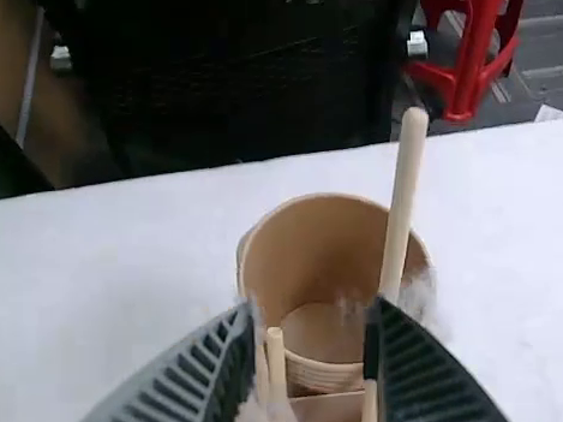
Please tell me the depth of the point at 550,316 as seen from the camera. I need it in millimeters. Roughly 391mm from the viewpoint.
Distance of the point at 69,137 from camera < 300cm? yep
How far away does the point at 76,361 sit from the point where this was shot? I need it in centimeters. Depth: 38.5cm.
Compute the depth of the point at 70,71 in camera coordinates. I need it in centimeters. 79.6cm, roughly.
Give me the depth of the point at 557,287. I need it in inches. Somewhere near 15.9in.
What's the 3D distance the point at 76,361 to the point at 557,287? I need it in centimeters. Straight line: 35.4cm.
